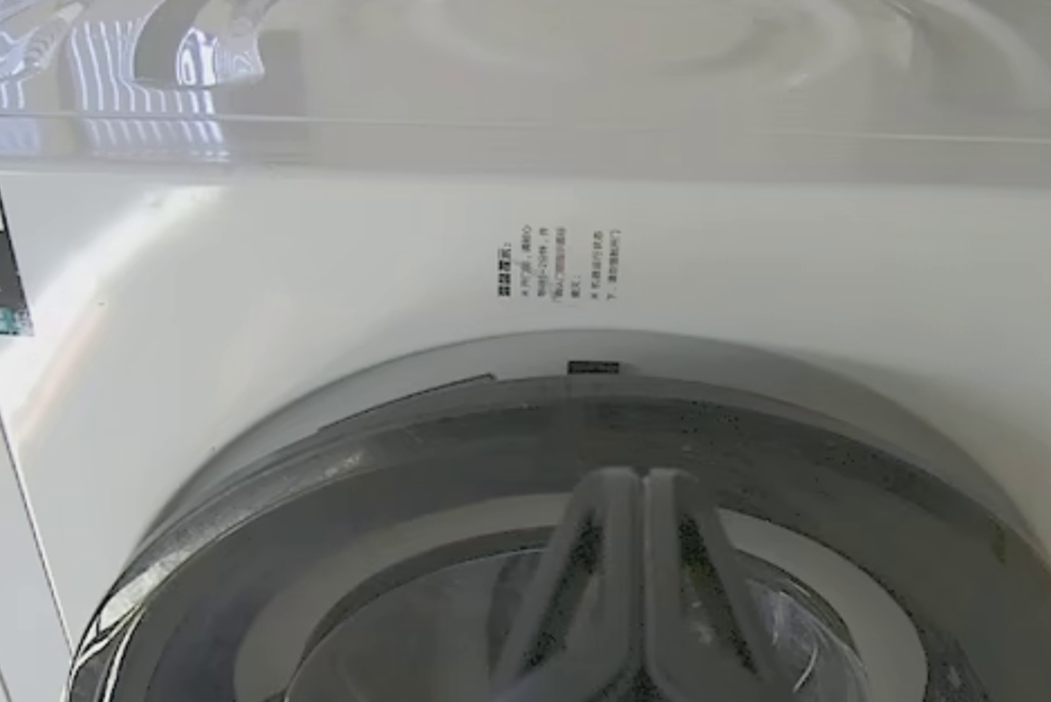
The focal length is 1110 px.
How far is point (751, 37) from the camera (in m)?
0.530
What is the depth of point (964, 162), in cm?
41.2
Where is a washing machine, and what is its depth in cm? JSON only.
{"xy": [216, 250], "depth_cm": 39.7}
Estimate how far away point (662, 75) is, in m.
0.478
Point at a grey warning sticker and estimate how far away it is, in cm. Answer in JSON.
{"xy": [565, 254], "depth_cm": 40.1}
